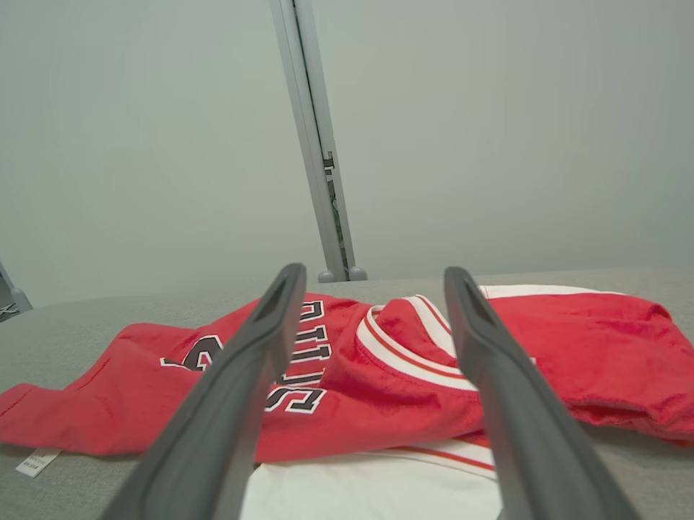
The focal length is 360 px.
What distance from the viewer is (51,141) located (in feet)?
2.801

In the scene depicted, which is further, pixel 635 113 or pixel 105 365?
pixel 635 113

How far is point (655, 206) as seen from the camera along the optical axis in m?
0.608

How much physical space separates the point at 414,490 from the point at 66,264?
3.810 ft

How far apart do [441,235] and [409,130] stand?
8.78 inches

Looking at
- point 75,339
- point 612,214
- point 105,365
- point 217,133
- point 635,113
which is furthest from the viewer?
point 217,133

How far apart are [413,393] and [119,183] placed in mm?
890

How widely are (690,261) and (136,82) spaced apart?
116.3 cm

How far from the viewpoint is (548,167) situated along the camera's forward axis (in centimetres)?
63.0

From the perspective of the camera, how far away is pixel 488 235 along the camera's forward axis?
2.342 feet

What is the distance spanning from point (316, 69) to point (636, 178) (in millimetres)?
624

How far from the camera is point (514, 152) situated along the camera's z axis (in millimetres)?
634

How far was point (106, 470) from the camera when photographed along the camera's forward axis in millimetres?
265

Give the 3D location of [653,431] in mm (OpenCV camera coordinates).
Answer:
(175, 99, 184)

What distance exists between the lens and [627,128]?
57.0 centimetres

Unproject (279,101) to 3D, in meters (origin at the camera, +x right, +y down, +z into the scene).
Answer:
(-0.129, -0.305, 0.690)

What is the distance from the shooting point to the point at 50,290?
1.074m

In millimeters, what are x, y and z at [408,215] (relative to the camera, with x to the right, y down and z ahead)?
(129, -94, 738)

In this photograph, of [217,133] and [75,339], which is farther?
[217,133]

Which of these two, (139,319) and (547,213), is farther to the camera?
(547,213)

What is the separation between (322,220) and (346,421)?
58.8cm

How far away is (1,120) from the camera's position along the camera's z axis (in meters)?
0.860

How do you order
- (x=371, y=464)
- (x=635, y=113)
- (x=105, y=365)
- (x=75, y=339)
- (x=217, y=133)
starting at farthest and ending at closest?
(x=217, y=133)
(x=635, y=113)
(x=75, y=339)
(x=105, y=365)
(x=371, y=464)
